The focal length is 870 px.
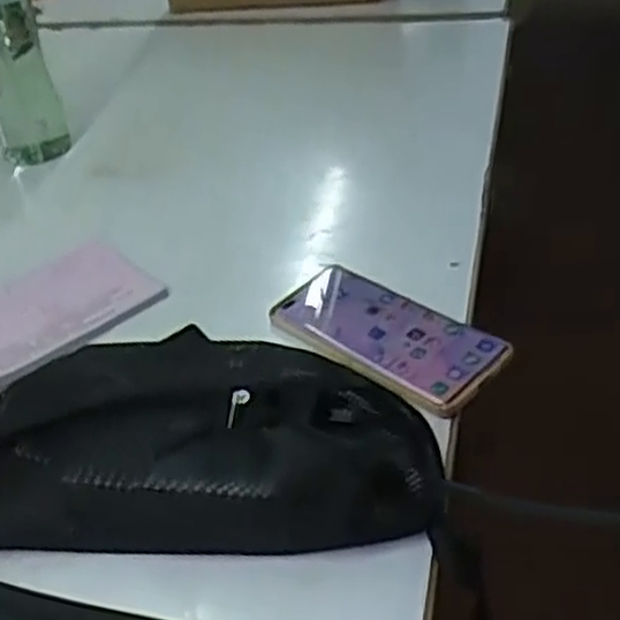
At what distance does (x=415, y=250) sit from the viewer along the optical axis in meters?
1.466

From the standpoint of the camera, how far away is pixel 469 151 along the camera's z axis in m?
1.316

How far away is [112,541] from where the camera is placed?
0.479m

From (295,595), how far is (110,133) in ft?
1.872

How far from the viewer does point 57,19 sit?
47.17 inches

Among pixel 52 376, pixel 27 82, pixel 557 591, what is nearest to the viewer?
pixel 52 376

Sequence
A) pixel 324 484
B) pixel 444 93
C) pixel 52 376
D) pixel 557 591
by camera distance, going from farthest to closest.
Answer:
pixel 444 93, pixel 557 591, pixel 52 376, pixel 324 484

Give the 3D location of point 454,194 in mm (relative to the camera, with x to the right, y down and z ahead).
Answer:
(232, -186, 1391)

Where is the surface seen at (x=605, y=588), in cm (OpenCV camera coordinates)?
(34.6, 32.6, 102.8)

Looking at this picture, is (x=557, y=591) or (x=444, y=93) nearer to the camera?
(x=557, y=591)

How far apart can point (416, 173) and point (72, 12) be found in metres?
0.558

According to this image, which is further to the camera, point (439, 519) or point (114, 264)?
point (114, 264)

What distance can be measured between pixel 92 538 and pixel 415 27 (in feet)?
2.624

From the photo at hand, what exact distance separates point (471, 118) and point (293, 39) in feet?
1.017

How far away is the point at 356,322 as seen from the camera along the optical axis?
2.007 ft

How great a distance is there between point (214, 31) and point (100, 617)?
2.953 feet

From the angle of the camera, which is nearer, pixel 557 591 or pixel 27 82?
pixel 27 82

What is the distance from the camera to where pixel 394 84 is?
1165 millimetres

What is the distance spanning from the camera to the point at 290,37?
1102mm

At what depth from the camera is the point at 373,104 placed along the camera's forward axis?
46.98 inches

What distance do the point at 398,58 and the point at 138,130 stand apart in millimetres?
396

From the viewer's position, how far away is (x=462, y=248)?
146.3cm

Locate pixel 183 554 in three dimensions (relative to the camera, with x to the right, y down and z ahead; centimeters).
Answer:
(-6.9, 13.4, 47.8)
